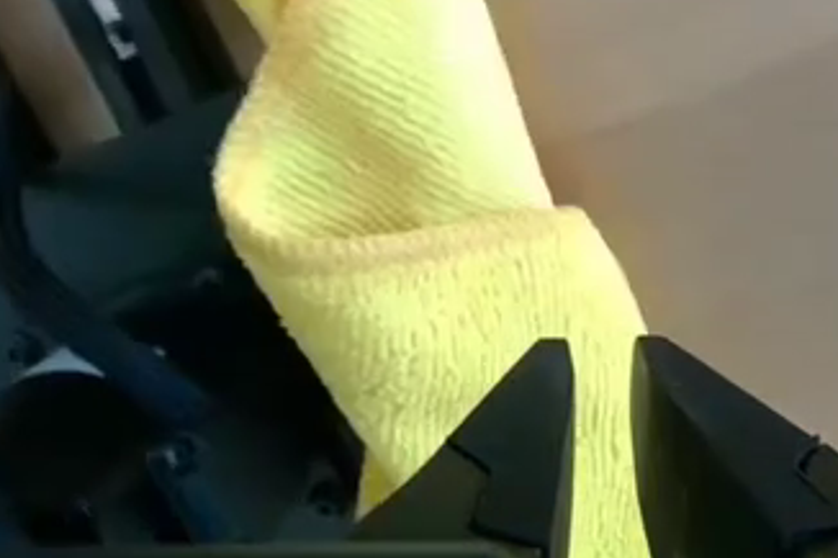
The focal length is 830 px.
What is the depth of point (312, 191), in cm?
15.1
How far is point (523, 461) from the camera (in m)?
0.071
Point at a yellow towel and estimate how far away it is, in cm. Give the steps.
Pixel: (415, 253)
Opposite edges: (263, 285), (533, 153)
Span in the image = sqrt((533 - 263)**2 + (285 - 153)**2) = 301 px
Real span ~ 5.6 cm
Distance from the camera = focal length * real span / span in the image = 830 * 5.6 / 301 = 15.4 cm
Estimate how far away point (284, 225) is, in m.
0.147
